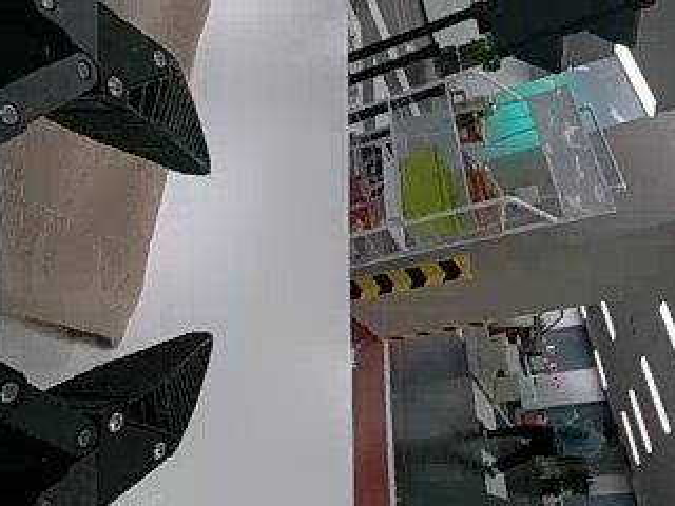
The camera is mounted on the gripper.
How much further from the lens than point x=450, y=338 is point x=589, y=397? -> 6.11m.
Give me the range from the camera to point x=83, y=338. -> 0.29m.
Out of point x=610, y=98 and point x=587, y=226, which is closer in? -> Point x=587, y=226.
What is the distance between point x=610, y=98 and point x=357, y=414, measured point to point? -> 2.36m.
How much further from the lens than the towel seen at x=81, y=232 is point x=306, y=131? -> 0.39m.
